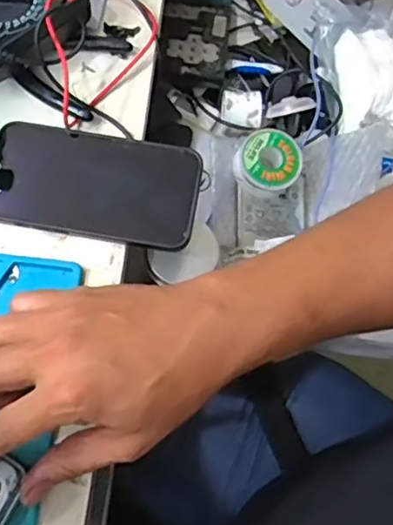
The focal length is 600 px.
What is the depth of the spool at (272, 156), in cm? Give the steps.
Edges: (233, 161), (302, 161)
Physical size ≈ 6.0 cm
Size in the image = 302 - 233 = 69 px
Depth = focal length · physical size / size in the image = 600 · 6.0 / 69 = 52.2 cm
